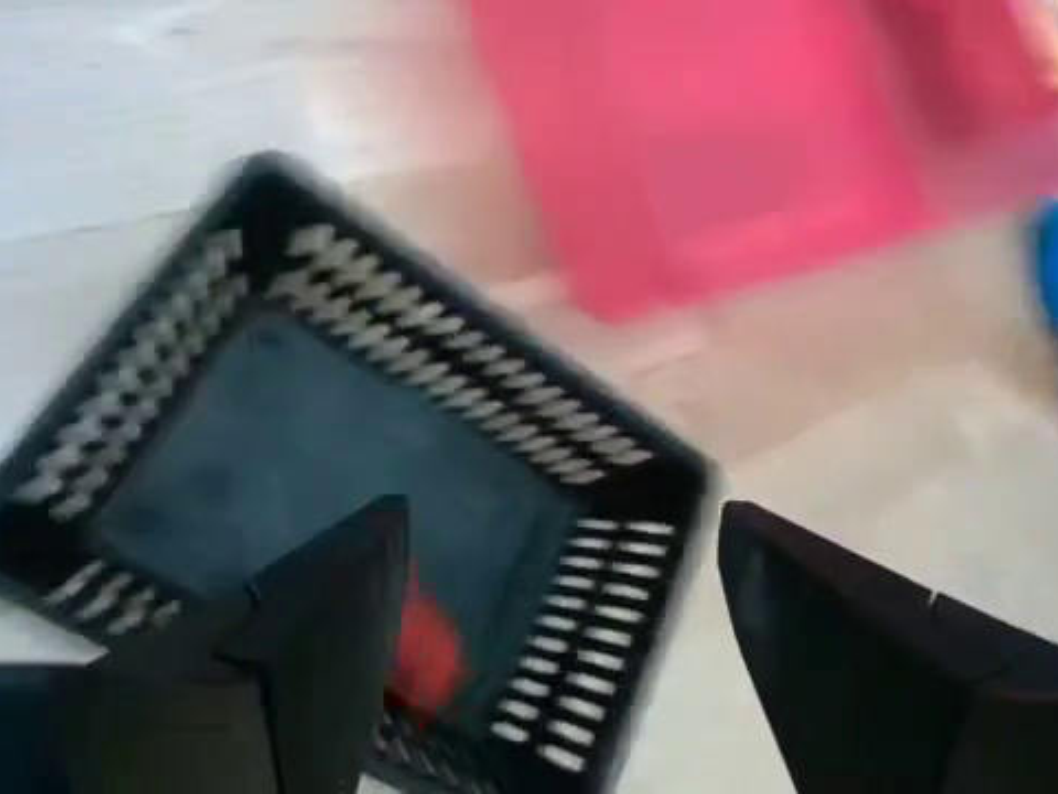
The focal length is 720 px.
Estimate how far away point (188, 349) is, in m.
0.194
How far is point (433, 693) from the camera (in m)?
0.213
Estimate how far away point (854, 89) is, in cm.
37.0
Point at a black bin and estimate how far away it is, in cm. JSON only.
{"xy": [305, 382], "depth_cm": 22.0}
